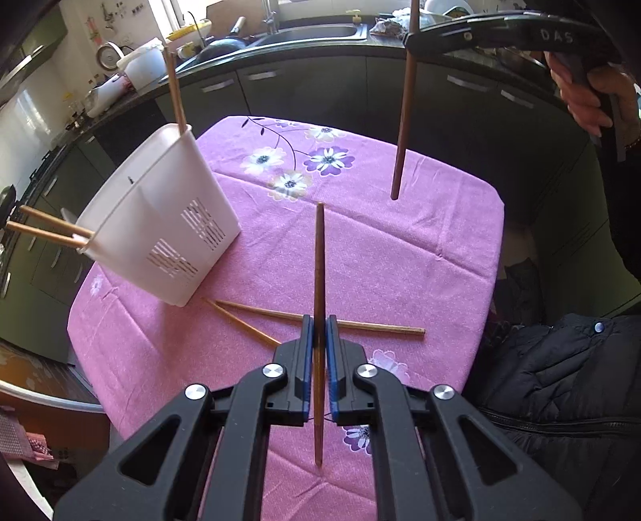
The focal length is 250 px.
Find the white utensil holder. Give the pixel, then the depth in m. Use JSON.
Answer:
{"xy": [160, 225], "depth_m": 0.189}

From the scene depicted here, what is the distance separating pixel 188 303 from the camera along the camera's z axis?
26.9 centimetres

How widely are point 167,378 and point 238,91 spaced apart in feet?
2.71

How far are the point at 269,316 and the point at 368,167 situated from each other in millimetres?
245

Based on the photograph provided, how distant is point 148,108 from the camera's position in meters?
0.69

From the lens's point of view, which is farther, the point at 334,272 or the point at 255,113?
the point at 255,113

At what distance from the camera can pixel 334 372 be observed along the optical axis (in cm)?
8.1

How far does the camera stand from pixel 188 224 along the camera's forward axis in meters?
0.22

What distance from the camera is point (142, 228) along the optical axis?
172 millimetres

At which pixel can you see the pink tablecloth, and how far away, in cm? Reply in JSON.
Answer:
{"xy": [400, 255], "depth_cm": 26.5}

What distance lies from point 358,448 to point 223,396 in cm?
18.2

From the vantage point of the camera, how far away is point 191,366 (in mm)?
234

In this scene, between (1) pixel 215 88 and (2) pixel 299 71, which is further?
(1) pixel 215 88

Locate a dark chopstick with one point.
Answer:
[318,287]

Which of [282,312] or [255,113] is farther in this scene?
[255,113]

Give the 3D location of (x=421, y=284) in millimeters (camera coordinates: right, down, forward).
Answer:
(111, 23, 247)

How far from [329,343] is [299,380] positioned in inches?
0.99

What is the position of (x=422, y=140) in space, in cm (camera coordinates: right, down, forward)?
(35.2, -41.4, 70.6)

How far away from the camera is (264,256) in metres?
0.28

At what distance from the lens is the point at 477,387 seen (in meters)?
0.26
